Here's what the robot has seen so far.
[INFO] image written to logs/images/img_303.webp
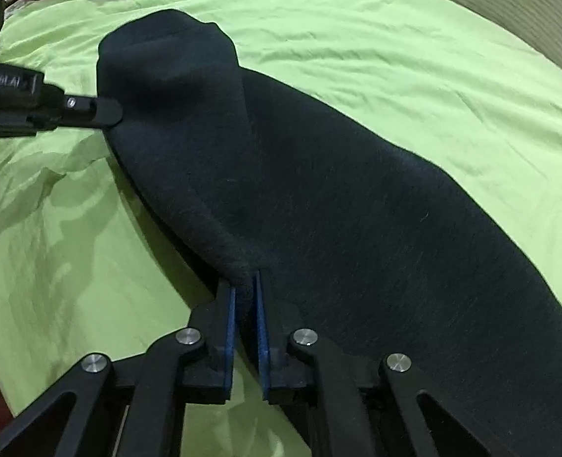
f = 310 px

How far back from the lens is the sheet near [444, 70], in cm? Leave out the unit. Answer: 26.3
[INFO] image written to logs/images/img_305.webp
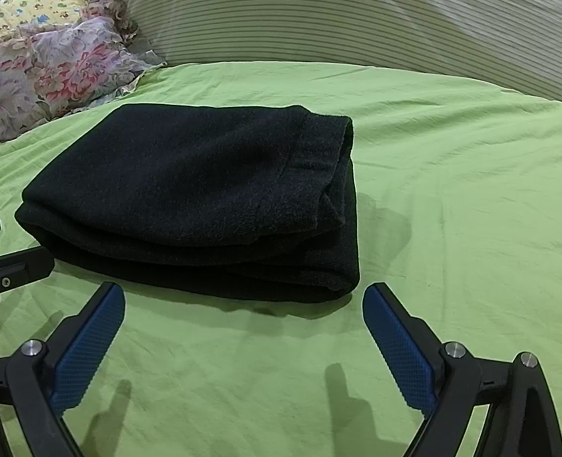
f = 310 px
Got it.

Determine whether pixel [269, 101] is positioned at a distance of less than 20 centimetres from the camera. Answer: no
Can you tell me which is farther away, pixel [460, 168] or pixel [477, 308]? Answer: pixel [460, 168]
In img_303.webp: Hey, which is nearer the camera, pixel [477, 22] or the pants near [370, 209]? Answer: pants near [370, 209]
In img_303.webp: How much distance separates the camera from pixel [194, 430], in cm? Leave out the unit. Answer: 12.3
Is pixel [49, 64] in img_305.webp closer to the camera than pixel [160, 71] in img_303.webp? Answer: no
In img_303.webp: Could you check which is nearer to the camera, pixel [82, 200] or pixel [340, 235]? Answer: pixel [340, 235]
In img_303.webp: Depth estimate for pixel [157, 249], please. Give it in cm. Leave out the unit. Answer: 17.0
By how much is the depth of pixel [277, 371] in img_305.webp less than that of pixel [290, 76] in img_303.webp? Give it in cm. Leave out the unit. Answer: 10.3
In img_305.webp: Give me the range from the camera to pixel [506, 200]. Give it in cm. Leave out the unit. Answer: 20.6
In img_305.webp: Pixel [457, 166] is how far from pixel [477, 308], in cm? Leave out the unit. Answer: 15.4
